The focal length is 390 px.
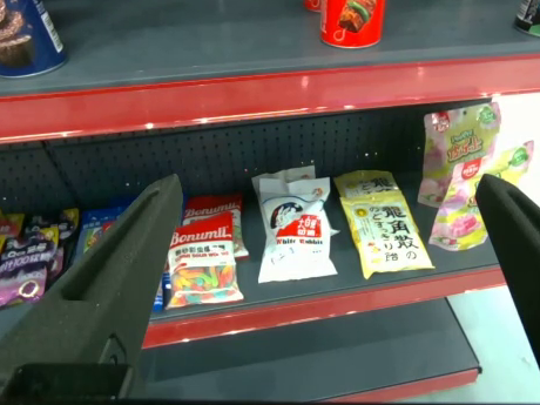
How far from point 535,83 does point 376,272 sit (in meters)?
0.42

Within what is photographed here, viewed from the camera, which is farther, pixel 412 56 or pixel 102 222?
pixel 102 222

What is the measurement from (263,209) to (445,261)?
37.6 cm

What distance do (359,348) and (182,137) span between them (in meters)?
0.74

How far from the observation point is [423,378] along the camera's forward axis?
39.73 inches

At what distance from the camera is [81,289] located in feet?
0.27

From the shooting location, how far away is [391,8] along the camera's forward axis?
0.48 m

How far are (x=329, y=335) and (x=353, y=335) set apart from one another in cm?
7.2

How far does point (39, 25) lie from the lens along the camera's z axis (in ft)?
1.20

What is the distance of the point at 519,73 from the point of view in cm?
39.2

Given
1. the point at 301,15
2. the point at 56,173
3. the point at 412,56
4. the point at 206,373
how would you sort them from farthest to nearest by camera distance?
1. the point at 206,373
2. the point at 56,173
3. the point at 301,15
4. the point at 412,56

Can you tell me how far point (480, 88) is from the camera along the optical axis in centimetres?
39.3

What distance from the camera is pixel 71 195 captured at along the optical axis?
2.801 ft

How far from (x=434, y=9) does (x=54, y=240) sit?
2.525 feet

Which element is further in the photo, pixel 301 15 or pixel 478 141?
pixel 478 141

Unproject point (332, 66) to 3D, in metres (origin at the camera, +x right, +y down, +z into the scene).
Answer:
(0.061, -0.132, 0.367)

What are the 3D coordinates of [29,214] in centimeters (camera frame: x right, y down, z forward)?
(-50.9, 2.5, 85.3)

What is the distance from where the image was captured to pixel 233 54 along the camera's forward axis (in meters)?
0.40

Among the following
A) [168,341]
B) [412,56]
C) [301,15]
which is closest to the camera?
[412,56]

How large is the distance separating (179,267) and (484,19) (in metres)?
0.60

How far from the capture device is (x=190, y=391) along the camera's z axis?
39.19 inches

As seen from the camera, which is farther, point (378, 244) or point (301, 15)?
point (378, 244)

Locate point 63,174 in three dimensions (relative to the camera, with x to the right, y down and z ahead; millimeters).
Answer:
(-421, -58, 817)
